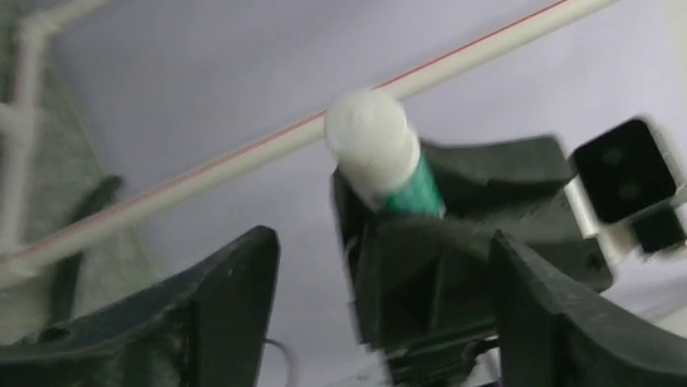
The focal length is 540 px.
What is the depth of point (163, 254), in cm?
87.8
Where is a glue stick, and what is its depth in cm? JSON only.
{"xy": [372, 138], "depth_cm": 11.1}
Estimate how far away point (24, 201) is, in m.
0.640
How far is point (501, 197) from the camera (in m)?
0.215
